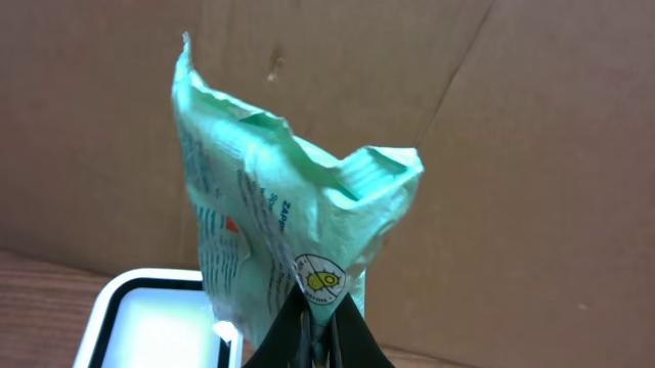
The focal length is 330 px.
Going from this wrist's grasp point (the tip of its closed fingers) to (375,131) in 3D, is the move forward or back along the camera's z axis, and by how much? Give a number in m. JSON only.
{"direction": "forward", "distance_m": 0.117}

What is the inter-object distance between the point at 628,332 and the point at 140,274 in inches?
15.80

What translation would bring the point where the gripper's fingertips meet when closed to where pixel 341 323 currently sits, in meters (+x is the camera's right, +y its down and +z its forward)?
(0.004, -0.005, -0.025)

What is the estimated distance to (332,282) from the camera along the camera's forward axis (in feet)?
0.263

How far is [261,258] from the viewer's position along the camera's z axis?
10.4cm

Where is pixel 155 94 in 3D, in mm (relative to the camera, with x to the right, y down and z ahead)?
(-109, -57, 212)

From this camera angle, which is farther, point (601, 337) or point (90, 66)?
point (601, 337)

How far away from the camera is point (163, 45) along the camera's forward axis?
19.4 centimetres

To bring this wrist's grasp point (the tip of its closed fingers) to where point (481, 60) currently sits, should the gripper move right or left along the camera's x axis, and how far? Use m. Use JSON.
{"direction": "right", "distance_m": 0.088}

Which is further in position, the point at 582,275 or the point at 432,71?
the point at 582,275

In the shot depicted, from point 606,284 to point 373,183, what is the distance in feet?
0.958

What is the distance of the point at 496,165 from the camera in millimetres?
217

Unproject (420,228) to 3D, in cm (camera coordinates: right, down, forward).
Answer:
(7.2, 3.5, 25.0)

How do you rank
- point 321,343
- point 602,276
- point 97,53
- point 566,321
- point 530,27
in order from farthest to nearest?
point 566,321 > point 602,276 > point 97,53 > point 530,27 > point 321,343

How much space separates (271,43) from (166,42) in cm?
6.3

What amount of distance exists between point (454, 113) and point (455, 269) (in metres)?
0.134

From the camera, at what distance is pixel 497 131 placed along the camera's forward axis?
205 millimetres

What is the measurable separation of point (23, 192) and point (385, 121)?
11.71 inches

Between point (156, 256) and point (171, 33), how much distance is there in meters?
0.192

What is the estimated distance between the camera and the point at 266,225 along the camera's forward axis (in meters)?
0.090

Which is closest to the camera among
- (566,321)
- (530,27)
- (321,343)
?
(321,343)

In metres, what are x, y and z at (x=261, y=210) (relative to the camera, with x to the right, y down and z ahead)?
(-0.017, 0.007, 0.089)

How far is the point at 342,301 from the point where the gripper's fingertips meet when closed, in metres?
0.017

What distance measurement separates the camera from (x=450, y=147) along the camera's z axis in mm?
213

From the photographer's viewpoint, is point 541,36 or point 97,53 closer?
point 541,36

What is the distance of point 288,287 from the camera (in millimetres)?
97

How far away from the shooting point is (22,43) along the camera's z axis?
0.666ft
